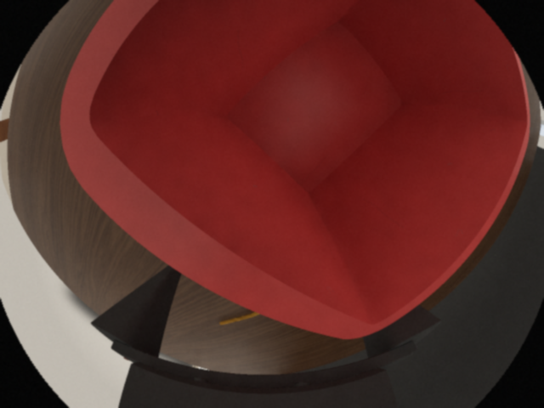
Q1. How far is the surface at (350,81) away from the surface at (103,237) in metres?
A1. 0.232 m.

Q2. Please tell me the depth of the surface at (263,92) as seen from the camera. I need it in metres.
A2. 0.077 m.

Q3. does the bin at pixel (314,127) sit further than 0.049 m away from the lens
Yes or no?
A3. Yes.

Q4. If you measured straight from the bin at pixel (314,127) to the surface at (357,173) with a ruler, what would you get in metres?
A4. 0.032 m.

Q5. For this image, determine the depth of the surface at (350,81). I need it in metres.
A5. 0.074 m.

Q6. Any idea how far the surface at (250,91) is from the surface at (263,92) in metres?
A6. 0.006 m.

